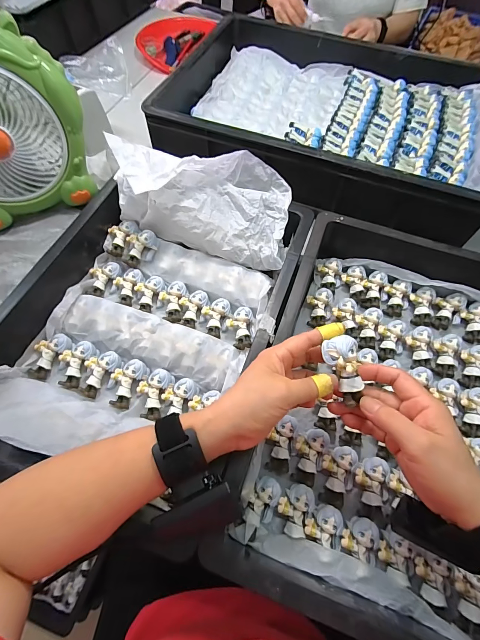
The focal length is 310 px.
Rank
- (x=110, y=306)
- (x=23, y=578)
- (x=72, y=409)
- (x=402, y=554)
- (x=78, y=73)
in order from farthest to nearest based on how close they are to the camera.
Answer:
(x=78, y=73), (x=110, y=306), (x=72, y=409), (x=402, y=554), (x=23, y=578)

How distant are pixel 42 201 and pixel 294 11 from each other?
0.812 meters

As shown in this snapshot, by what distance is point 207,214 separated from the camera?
45.0cm

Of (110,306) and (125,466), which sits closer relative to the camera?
(125,466)

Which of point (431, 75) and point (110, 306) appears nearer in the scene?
point (110, 306)

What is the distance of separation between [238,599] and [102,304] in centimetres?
42.7

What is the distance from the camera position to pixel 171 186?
459mm

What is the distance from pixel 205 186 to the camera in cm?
45.6

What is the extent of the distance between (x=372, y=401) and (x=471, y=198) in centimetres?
37.6

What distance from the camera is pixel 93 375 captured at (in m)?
0.397

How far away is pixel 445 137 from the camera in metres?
0.568

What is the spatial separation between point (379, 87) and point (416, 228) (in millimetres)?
351

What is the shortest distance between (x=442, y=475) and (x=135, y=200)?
0.476 meters

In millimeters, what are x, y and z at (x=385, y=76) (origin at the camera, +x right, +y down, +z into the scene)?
(304, -509, 658)

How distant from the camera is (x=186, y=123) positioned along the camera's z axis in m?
0.505

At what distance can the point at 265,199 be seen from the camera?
18.13 inches

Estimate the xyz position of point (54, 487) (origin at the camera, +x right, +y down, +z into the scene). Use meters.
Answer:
(-0.137, 0.123, 0.228)

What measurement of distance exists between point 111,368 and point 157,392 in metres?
0.069

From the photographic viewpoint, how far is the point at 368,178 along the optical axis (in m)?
0.477

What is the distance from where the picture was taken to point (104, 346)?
0.427 meters

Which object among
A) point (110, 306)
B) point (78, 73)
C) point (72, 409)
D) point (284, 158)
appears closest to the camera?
point (72, 409)

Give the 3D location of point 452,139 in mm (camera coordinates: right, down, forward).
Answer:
(382, -325, 563)
